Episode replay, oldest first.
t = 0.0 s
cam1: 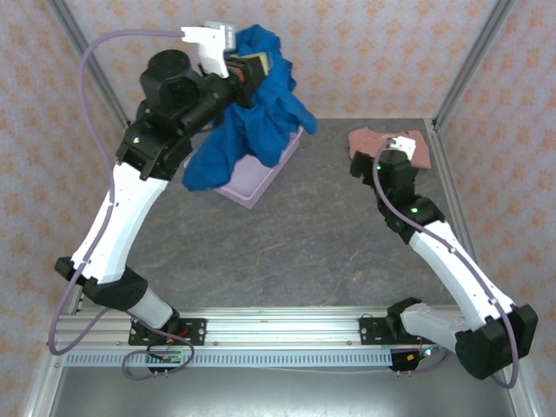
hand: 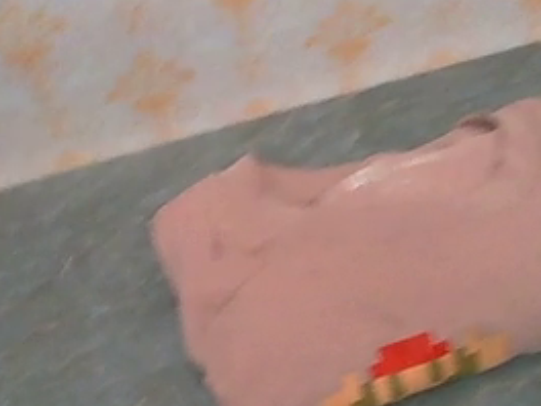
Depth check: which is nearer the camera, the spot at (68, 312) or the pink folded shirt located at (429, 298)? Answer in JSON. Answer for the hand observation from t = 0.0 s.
{"value": "pink folded shirt located at (429, 298)"}
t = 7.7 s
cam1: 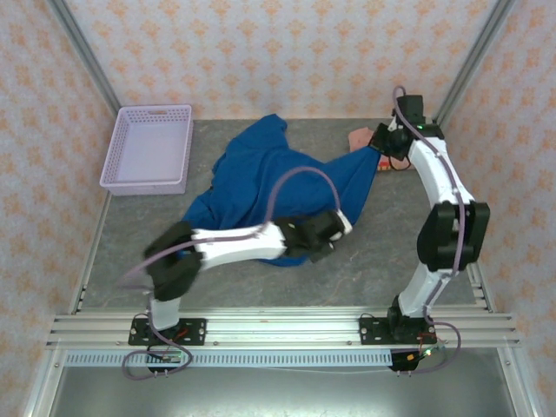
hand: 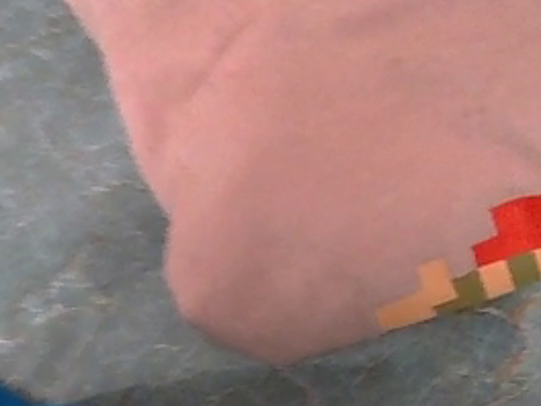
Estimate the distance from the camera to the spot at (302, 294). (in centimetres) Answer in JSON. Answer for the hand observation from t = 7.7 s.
{"value_cm": 20.6}
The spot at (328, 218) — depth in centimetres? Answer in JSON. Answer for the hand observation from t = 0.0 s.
{"value_cm": 44.9}
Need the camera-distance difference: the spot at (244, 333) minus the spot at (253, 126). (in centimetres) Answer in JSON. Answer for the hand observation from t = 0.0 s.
{"value_cm": -17.5}
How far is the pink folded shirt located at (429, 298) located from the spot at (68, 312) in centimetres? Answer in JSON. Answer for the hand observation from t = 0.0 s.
{"value_cm": 21.3}
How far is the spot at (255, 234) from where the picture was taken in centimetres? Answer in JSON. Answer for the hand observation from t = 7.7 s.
{"value_cm": 20.6}
